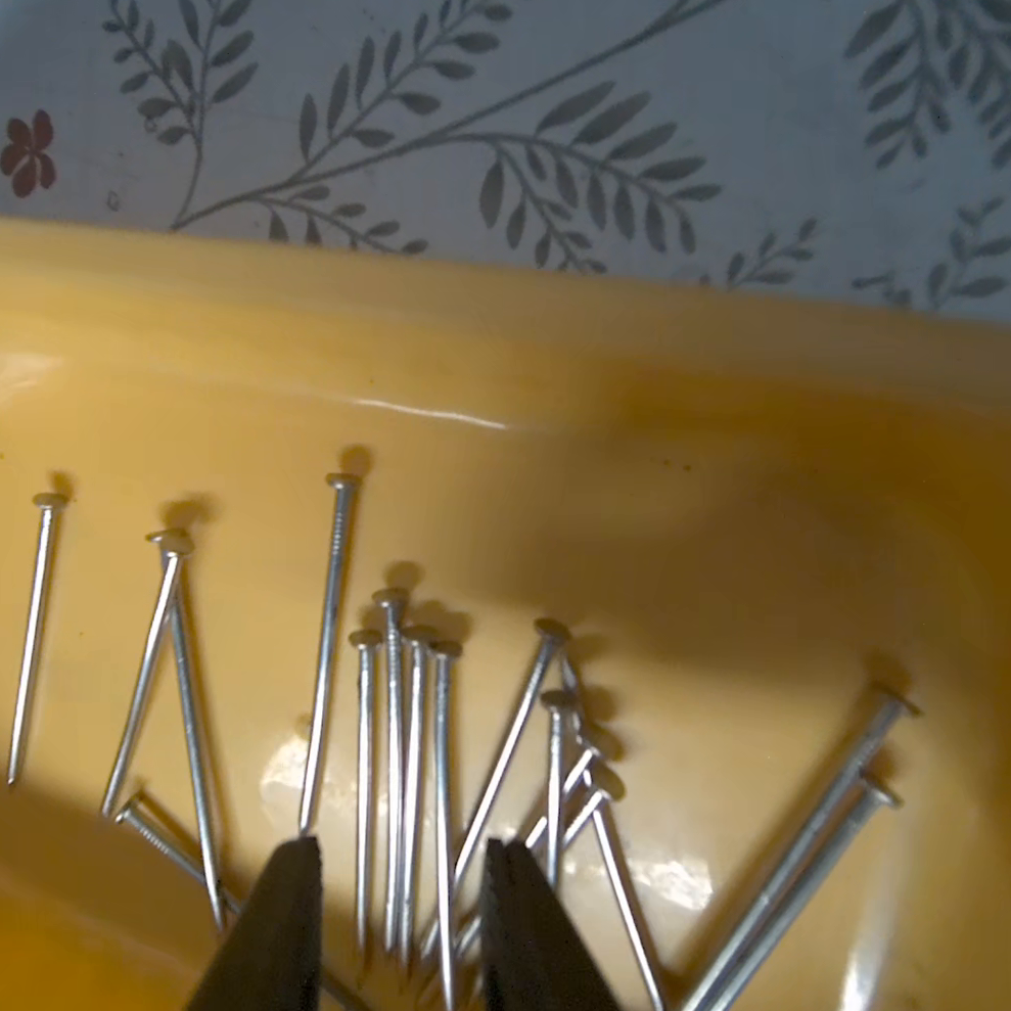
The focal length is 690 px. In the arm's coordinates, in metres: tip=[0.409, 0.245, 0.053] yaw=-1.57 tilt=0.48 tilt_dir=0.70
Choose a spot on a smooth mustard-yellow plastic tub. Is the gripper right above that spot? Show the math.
Smooth mustard-yellow plastic tub: pixel (801, 500)
Spot straight below the gripper: (478, 746)
Gap right in the image ≈ 0.052 m
Gap up in the image ≈ 0.047 m
Image right, in the arm's axes = (cos(yaw), sin(yaw)) = (cos(-1.57), sin(-1.57)) = (0.001, -1.000)
Image up, in the arm's axes = (-sin(yaw), cos(yaw)) = (1.000, 0.001)
Move = gap right * image right + gap up * image up = 0.052 * (0.001, -1.000) + 0.047 * (1.000, 0.001) = (0.047, -0.052) m
New position = tip + move = (0.409, 0.245) + (0.047, -0.052) = (0.456, 0.193) m
Distance to move = sqrt(0.047^2 + (-0.052)^2) = 0.070 m
Lined up (within 0.02 m)? 0.070 >= 0.02, so no
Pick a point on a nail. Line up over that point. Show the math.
Nail: pixel (52, 504)
Spot straight below the gripper: (478, 746)
Gap right in the image ≈ -0.097 m
Gap up in the image ≈ 0.039 m
Image right, in the arm's axes = (cos(yaw), sin(yaw)) = (cos(-1.57), sin(-1.57)) = (0.001, -1.000)
Image up, in the arm's axes = (-sin(yaw), cos(yaw)) = (1.000, 0.001)
Move = gap right * image right + gap up * image up = -0.097 * (0.001, -1.000) + 0.039 * (1.000, 0.001) = (0.039, 0.097) m
New position = tip + move = (0.409, 0.245) + (0.039, 0.097) = (0.448, 0.342) m
Distance to move = sqrt(0.039^2 + 0.097^2) = 0.105 m
Lined up to begin with (within 0.02 m)? 0.105 >= 0.02, so no
